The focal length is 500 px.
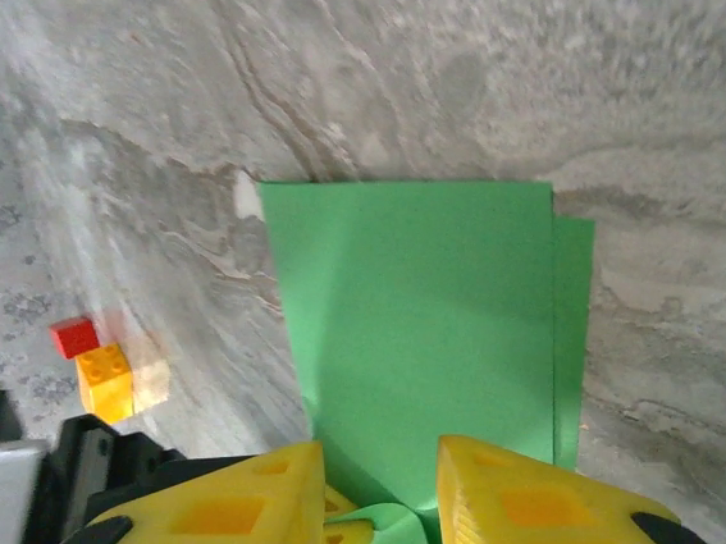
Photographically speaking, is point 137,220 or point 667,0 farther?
point 137,220

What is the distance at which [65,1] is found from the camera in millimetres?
261

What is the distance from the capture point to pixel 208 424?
289 millimetres

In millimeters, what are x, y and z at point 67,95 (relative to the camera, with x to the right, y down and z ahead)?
(-184, -110, 313)

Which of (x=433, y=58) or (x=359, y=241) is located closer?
(x=433, y=58)

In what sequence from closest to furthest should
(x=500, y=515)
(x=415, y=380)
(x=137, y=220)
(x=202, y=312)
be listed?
(x=500, y=515) < (x=415, y=380) < (x=202, y=312) < (x=137, y=220)

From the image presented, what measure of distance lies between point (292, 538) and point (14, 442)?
81 millimetres

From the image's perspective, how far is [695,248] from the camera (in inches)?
2.84

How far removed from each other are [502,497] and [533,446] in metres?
0.041

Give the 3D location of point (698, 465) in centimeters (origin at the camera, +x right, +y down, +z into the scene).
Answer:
(5.6, 3.2, 8.1)

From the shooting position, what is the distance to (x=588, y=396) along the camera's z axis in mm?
93

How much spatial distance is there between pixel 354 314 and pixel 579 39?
0.296 feet

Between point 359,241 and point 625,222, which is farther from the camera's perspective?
point 359,241

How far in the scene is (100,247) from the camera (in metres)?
0.362

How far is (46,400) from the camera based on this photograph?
2.173 feet

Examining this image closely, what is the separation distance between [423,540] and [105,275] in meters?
0.322

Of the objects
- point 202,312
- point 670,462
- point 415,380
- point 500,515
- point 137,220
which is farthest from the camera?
point 137,220

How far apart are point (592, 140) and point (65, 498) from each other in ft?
0.602

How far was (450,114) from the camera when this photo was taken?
0.099 m

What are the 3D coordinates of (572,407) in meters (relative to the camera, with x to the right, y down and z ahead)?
(0.041, 0.027, 0.096)

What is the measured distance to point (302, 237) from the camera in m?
0.152

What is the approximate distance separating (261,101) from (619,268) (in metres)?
0.110

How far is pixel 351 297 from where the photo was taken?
14.2 cm
